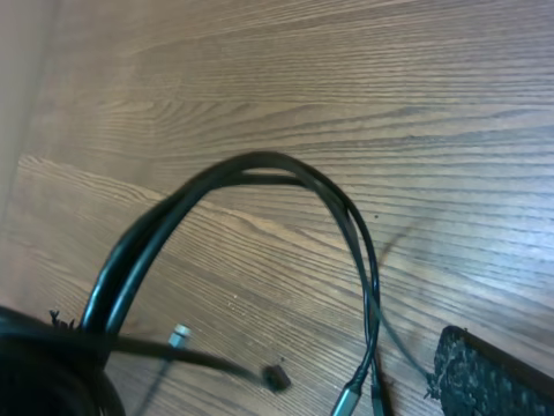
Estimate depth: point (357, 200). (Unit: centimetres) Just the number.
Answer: 32.4
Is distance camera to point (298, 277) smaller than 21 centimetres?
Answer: No.
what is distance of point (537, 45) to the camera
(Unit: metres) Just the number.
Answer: 0.266
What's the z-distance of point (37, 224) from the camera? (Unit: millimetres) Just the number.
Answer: 692
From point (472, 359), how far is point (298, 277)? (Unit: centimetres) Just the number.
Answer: 26.5
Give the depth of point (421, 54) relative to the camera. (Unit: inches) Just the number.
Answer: 12.3
